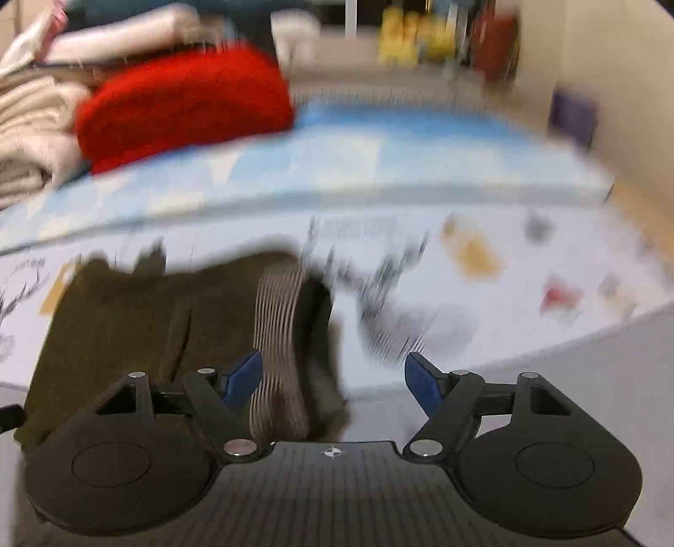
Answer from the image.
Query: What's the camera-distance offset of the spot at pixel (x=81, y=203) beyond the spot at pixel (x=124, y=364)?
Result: 12.3 inches
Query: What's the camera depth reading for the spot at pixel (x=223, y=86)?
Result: 21.9 inches
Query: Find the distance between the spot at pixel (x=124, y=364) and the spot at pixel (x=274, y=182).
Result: 16.2 inches
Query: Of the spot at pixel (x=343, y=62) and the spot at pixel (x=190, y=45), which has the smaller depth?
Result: the spot at pixel (x=190, y=45)
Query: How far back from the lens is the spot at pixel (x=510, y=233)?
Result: 17.6 inches
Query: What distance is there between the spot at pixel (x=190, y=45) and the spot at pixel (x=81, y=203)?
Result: 18.4 inches
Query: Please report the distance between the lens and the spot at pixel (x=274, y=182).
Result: 21.3 inches
